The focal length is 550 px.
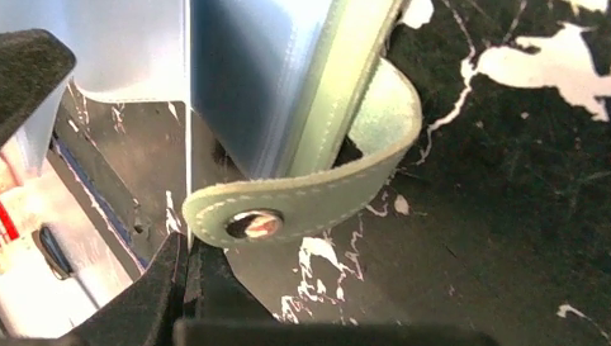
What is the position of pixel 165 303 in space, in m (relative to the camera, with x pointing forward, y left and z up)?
(0.088, 0.023, -0.022)

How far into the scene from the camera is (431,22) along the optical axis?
93 millimetres

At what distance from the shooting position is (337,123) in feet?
0.38

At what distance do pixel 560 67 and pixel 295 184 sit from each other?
0.04 m

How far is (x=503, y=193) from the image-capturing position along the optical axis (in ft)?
0.32

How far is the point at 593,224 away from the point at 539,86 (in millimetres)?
23

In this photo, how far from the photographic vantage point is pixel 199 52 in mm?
142

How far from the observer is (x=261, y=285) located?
197mm

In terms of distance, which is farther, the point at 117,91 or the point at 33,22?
the point at 117,91

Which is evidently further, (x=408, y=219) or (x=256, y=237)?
(x=408, y=219)

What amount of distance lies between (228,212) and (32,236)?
72.1cm

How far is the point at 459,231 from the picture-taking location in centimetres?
11.1

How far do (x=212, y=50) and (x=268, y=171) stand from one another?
0.113ft

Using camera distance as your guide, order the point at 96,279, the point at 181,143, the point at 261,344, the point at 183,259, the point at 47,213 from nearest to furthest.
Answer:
the point at 261,344 → the point at 183,259 → the point at 181,143 → the point at 96,279 → the point at 47,213

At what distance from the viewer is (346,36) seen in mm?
101

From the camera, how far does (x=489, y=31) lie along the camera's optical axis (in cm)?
8.6

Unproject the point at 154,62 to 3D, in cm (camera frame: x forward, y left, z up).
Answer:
(15.0, 4.3, 3.1)

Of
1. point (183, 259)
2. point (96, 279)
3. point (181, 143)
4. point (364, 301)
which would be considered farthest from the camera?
point (96, 279)

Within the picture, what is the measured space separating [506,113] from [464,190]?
0.02m

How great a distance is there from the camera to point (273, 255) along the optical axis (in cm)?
17.8

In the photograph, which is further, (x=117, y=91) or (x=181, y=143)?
(x=181, y=143)

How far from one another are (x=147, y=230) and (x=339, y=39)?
0.688 ft

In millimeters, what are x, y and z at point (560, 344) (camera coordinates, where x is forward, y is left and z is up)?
(105, -45, -30)
